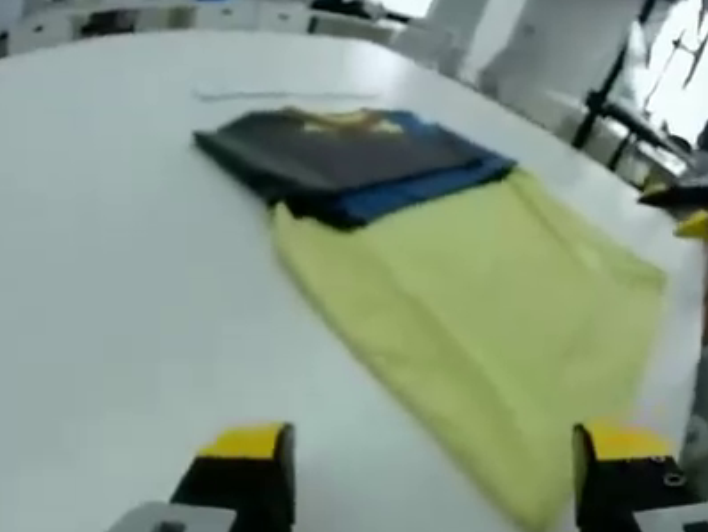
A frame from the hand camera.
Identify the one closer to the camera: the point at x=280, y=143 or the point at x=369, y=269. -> The point at x=369, y=269
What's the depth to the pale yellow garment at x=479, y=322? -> 22 centimeters
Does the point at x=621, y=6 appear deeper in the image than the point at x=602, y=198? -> Yes
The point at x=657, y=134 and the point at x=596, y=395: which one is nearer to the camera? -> The point at x=596, y=395
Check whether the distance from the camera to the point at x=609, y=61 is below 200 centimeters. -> No
